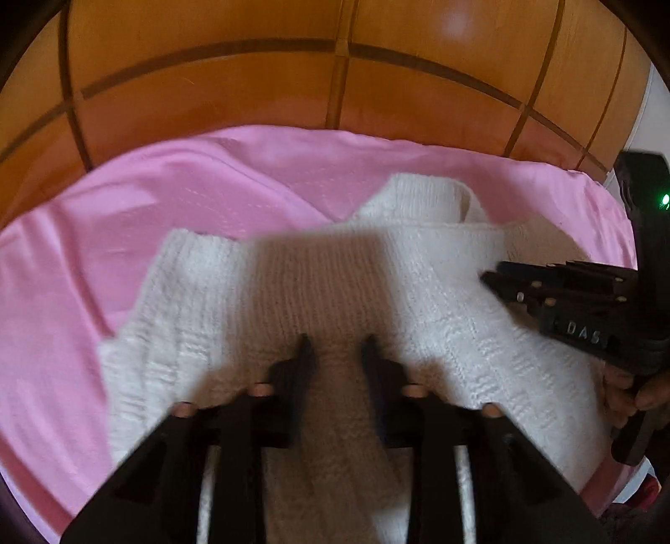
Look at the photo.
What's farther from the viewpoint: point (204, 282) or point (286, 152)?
point (286, 152)
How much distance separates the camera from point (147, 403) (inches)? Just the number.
3.7
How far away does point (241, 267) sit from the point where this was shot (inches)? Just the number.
5.7
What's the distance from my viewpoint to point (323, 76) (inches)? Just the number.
10.0
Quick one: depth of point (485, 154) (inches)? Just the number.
15.8
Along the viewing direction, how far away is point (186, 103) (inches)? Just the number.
9.0
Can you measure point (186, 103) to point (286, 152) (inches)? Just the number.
6.1
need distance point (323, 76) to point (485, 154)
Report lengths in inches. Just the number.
13.7
